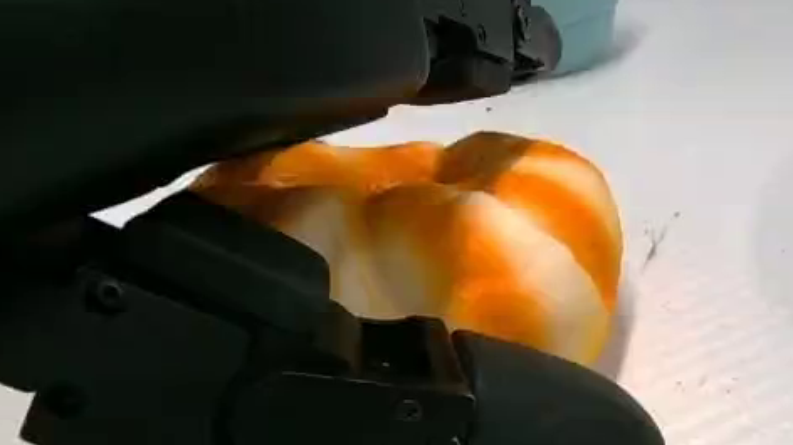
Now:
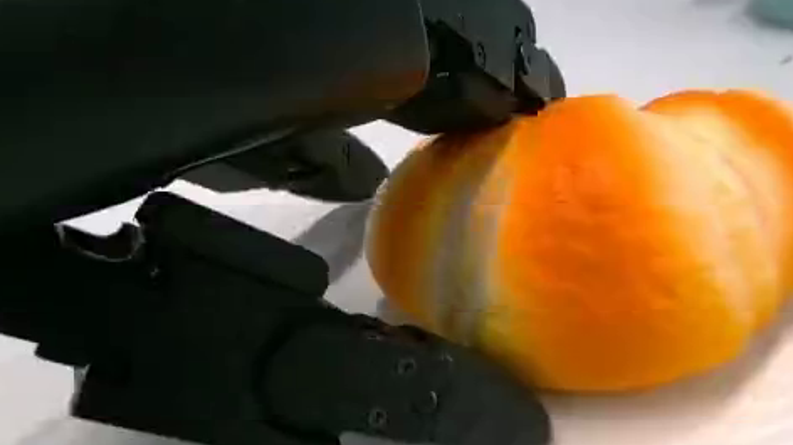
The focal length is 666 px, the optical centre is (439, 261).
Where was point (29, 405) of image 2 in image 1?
out of view
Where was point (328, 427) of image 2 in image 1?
on the gripper
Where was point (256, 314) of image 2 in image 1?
on the gripper
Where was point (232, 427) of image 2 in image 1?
on the gripper
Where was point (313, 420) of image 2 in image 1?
on the gripper
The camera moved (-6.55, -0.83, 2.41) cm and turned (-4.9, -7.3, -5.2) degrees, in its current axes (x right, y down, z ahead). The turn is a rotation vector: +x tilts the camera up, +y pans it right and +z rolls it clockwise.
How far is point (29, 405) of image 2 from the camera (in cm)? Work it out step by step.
In image 1: out of view, so can't triangulate
Depth ≈ 16.0 cm
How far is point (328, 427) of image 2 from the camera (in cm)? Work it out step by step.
In image 1: it moves with the camera, so can't triangulate
Depth ≈ 9.1 cm
